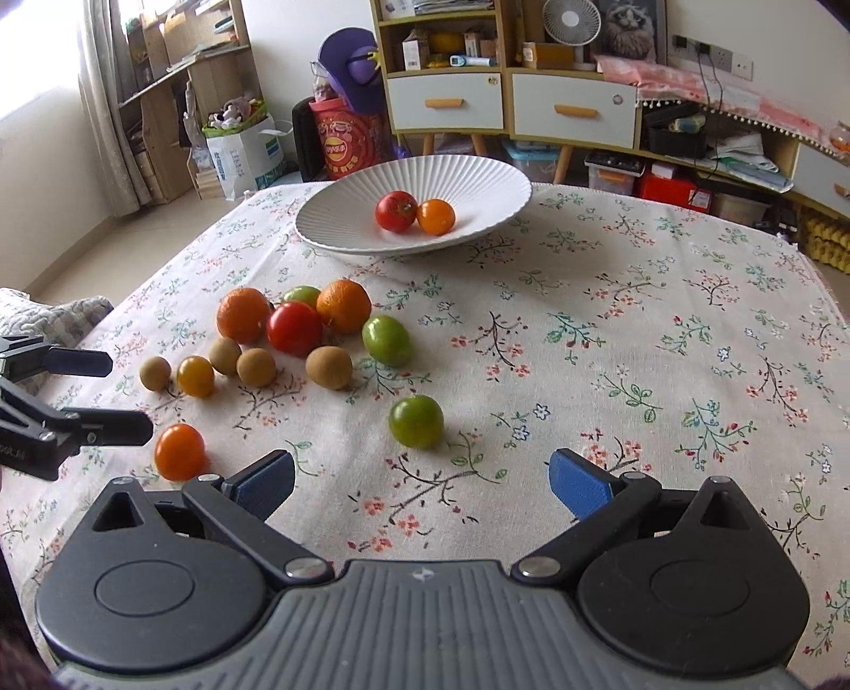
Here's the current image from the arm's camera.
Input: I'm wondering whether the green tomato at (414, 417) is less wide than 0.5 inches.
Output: nope
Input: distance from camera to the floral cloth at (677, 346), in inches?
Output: 8.6 inches
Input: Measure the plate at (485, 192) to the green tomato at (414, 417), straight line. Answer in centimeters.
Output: 24.4 centimeters
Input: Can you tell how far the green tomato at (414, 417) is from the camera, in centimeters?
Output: 18.8 centimeters
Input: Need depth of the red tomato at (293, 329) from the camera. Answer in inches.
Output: 9.4 inches
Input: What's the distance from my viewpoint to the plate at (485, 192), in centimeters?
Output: 33.8 centimeters
